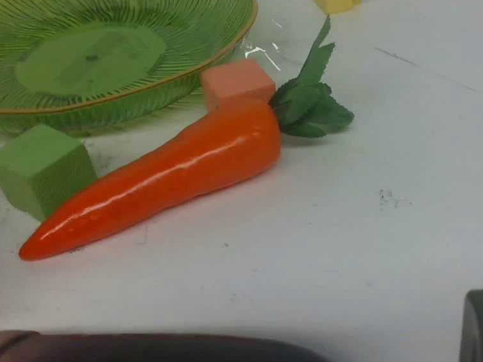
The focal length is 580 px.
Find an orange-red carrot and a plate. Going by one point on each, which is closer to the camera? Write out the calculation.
Orange-red carrot: at (226, 148), depth: about 30.5 cm
Plate: at (68, 41), depth: about 44.2 cm
Compare the depths: 30.5 < 44.2
Closer: orange-red carrot
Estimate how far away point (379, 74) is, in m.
0.407
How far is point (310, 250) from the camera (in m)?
0.290
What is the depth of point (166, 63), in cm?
41.7
